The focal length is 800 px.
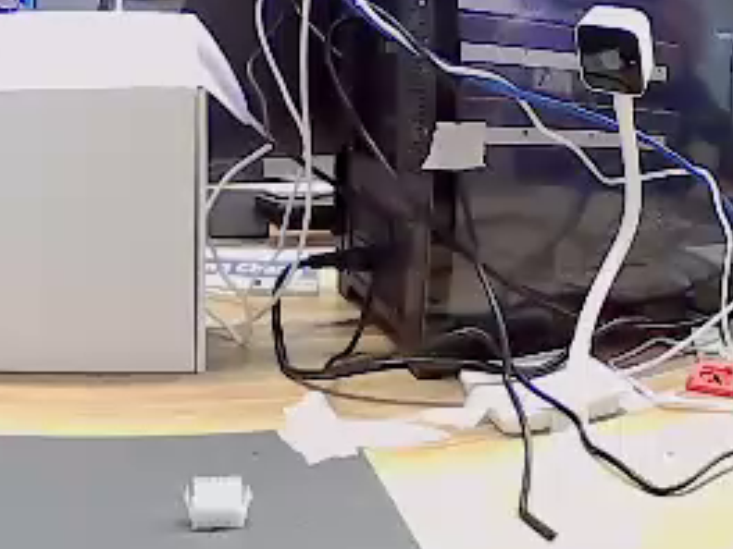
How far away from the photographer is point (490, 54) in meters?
0.495

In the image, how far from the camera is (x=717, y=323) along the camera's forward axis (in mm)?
635

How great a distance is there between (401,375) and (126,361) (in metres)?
0.188

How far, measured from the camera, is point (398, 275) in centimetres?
57.9

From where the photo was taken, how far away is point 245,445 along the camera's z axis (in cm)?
43.5

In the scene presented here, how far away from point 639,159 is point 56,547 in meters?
0.470

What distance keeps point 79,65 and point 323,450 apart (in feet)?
0.919

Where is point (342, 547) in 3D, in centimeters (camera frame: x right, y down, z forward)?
(-0.6, 12.7, 34.1)

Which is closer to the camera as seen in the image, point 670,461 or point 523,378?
point 670,461

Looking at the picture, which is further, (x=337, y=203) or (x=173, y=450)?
(x=337, y=203)

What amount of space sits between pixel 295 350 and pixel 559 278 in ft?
0.672

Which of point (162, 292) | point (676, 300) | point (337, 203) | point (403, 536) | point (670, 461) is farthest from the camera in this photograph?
point (337, 203)

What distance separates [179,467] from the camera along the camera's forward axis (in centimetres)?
40.2

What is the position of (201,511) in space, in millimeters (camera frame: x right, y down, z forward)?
(-73, 112, 346)

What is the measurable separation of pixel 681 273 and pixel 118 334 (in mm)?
455

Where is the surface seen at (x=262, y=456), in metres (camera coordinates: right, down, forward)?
(-0.055, 0.101, 0.423)

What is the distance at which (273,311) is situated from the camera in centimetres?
63.7

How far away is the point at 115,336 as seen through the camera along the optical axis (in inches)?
20.06

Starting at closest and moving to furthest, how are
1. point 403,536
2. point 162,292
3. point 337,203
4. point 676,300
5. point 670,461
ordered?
point 403,536 < point 670,461 < point 162,292 < point 676,300 < point 337,203

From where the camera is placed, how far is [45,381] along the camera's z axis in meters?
0.491

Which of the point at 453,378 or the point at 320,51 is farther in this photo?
the point at 320,51

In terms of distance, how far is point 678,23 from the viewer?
0.541 m

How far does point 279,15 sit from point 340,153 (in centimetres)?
13.1
